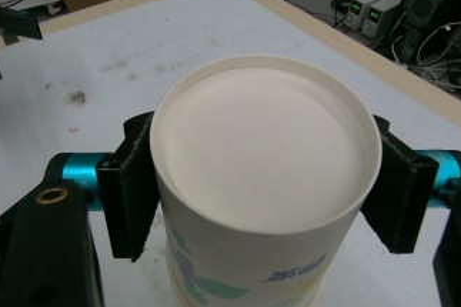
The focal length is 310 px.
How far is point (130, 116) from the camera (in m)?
0.367
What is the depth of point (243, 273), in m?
0.081
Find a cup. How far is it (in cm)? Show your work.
Position in the image: (261, 166)
Opposite edges: (159, 188), (370, 188)
Size in pixels = 370 − 159 = 211 px
Physical size ≈ 5.3 cm
Depth = focal length × physical size / size in pixels = 310 × 5.3 / 211 = 7.8 cm
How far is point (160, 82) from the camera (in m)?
0.406
